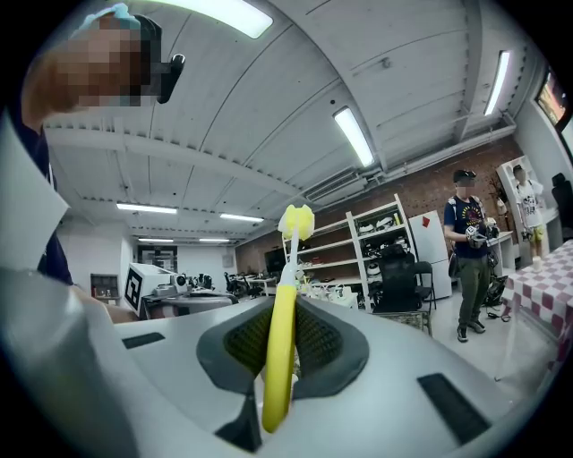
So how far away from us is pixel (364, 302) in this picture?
About 2.150 metres
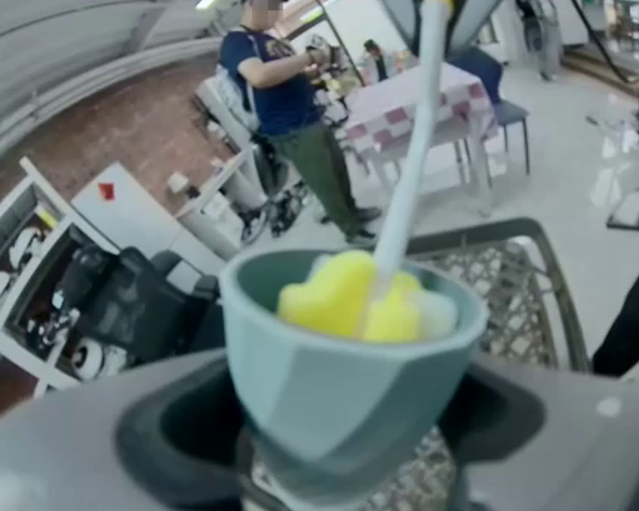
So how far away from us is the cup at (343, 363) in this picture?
About 0.045 metres
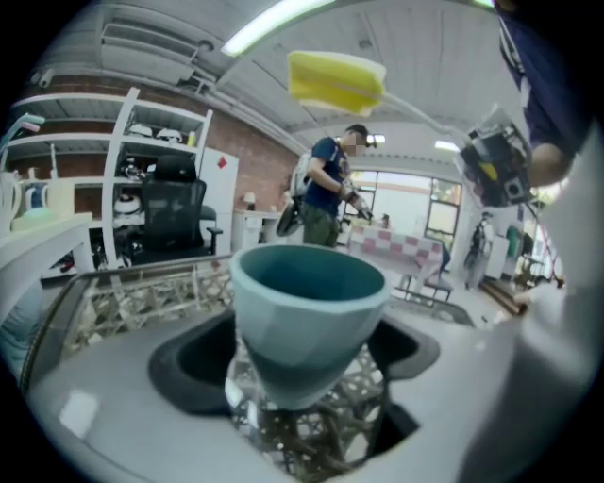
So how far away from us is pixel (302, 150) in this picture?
About 3.335 metres
